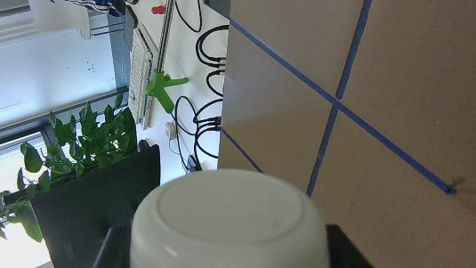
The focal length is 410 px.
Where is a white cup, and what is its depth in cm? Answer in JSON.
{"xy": [236, 239], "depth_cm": 11.2}
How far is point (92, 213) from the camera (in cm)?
102.0
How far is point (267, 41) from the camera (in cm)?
60.3
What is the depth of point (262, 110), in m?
0.673
